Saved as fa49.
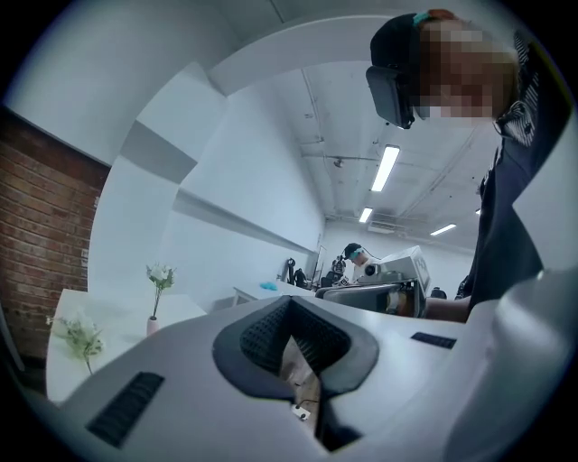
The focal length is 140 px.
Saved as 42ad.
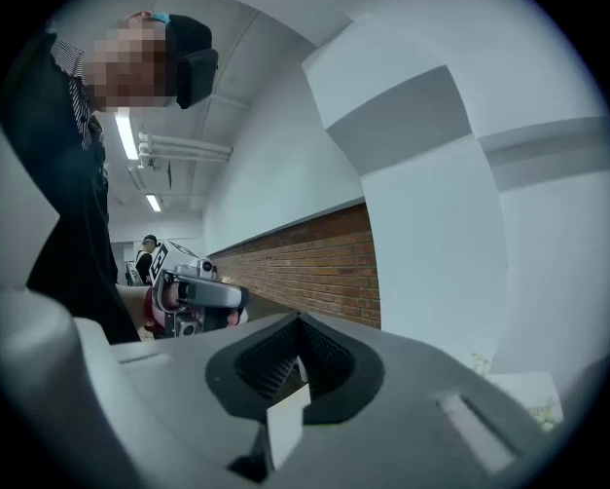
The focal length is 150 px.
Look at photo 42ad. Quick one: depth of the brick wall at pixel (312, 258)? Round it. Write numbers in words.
Three feet.
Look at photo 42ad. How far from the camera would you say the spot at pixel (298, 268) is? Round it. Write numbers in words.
Four feet.
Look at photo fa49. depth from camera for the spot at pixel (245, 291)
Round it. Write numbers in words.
Four feet.
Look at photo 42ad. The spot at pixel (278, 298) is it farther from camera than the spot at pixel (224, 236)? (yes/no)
No.
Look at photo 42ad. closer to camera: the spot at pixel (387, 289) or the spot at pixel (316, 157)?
The spot at pixel (387, 289).
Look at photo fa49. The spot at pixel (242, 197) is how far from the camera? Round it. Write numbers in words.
Four feet.
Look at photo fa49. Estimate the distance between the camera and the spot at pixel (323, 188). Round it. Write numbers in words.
Twelve feet.
